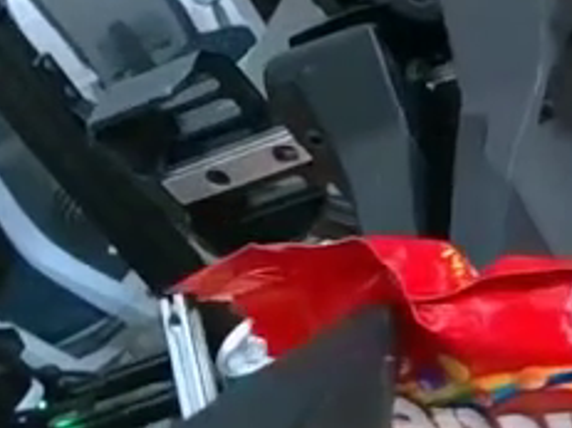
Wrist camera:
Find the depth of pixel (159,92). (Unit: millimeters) About 198 mm
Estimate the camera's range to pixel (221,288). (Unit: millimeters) About 126 mm
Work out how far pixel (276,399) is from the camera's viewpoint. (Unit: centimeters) About 7.7 cm
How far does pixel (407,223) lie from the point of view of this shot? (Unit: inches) About 5.5 in
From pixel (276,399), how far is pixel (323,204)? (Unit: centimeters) About 14.5 cm
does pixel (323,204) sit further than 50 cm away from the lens No
